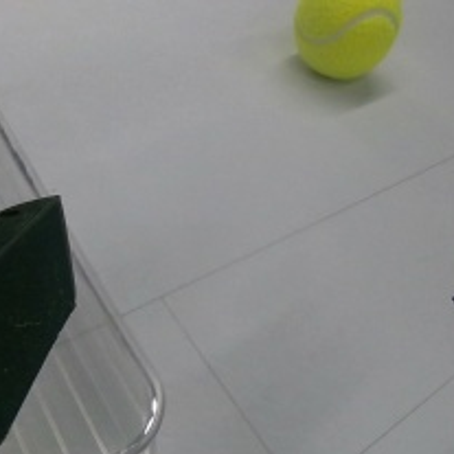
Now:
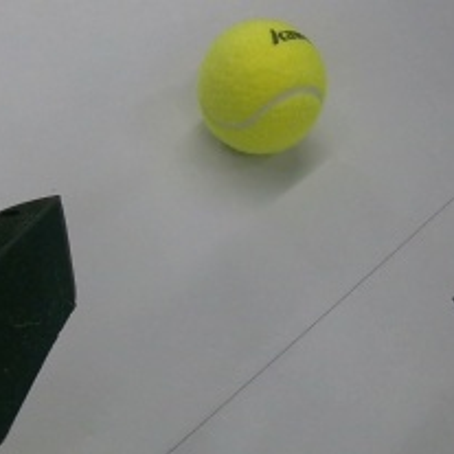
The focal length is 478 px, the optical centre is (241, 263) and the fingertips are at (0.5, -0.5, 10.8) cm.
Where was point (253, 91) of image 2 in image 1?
[343, 7]
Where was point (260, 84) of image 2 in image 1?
[349, 3]
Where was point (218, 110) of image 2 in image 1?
[311, 27]
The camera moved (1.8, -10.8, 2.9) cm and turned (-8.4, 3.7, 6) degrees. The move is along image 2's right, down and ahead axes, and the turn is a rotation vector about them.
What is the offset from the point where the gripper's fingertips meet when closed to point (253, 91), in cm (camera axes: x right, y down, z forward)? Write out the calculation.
Match in image 1: (343, 7)
Lens distortion: small
Without the rotation = (343, 7) rotated by (8.4, -3.7, -6) degrees = (286, -97)
Parallax in y = -97 - 91 = -188 px
Pixels from centre = -97 - 263 = -360 px
Depth = (focal length × move down - pixels from centre × move ahead) / parallax = (478 × (-10.8) - (-360) × 2.9) / (-188) = (-5162.4 - (-1044)) / (-188) = -4118.4 / (-188) = 21.9 cm
Right of the camera = (x - centre x) × depth / focal length = (253 - 241) × 21.9 / 478 = 0.5 cm
Down from the camera = (y - centre y) × depth / focal length = (91 - 263) × 21.9 / 478 = -7.9 cm
Offset = (right, down, depth) - fingertips = (0.5, -7.9, 21.9) - (0.5, -0.5, 10.8) = (0.0, -7.4, 11.1) cm
Between the fingers? no
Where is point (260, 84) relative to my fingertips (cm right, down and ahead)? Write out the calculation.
Match in image 1: (349, 3)
Lens distortion: small
Without the rotation = (349, 3) rotated by (8.4, -3.7, -6) degrees = (292, -102)
Parallax in y = -102 - 84 = -186 px
Pixels from centre = -102 - 263 = -365 px
Depth = (focal length × move down - pixels from centre × move ahead) / parallax = (478 × (-10.8) - (-365) × 2.9) / (-186) = (-5162.4 - (-1058.5)) / (-186) = -4103.9 / (-186) = 22.1 cm
Right of the camera = (x - centre x) × depth / focal length = (260 - 241) × 22.1 / 478 = 0.9 cm
Down from the camera = (y - centre y) × depth / focal length = (84 - 263) × 22.1 / 478 = -8.3 cm
Offset = (right, down, depth) - fingertips = (0.9, -8.3, 22.1) - (0.5, -0.5, 10.8) = (0.4, -7.8, 11.3) cm
Between the fingers? no
